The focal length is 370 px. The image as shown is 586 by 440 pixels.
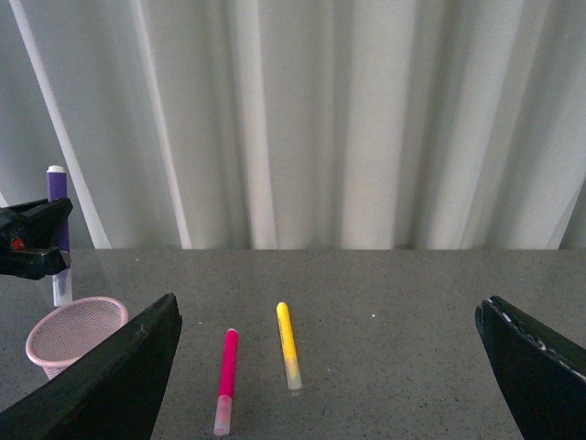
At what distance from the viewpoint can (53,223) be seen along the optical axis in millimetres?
344

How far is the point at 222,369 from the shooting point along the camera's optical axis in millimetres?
418

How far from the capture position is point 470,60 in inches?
19.55

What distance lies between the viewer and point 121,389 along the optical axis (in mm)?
72

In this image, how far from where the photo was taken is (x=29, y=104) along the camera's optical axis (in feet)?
1.879

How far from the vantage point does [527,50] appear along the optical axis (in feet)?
1.635

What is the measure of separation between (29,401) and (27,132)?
2.241 ft

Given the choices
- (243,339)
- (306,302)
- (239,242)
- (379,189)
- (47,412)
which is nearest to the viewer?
(47,412)

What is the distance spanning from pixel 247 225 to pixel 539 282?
48.7cm

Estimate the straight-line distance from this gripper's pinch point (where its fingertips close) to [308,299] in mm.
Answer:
444

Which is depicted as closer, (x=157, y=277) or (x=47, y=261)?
(x=47, y=261)

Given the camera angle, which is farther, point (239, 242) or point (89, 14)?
point (239, 242)

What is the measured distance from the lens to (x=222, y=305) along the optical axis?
52.8cm

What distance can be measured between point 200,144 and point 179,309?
255 mm

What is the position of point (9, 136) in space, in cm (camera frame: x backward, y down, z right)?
(-57.6, -14.1, -45.3)

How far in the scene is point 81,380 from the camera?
66 mm

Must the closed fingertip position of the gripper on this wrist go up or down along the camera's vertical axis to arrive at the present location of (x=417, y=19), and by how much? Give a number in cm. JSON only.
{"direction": "up", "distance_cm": 28.1}

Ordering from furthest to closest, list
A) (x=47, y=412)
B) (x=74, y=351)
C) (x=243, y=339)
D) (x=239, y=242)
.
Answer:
(x=239, y=242), (x=243, y=339), (x=74, y=351), (x=47, y=412)

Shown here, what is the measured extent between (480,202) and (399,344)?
0.296 m

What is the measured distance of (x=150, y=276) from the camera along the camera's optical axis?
0.590 metres

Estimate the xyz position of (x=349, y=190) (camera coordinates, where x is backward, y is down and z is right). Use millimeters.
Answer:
(-609, -57, 93)

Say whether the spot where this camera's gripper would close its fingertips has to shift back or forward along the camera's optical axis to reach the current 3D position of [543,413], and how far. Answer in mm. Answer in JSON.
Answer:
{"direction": "back", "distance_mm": 24}

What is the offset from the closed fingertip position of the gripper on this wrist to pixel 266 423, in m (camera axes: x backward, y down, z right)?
(-0.272, 0.183, -0.035)

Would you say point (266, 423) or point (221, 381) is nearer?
point (266, 423)

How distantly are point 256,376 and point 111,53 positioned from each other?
1.624ft

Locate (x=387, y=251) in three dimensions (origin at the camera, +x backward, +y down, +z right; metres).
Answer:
(-0.637, 0.047, 0.164)

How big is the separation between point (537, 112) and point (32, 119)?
79.9cm
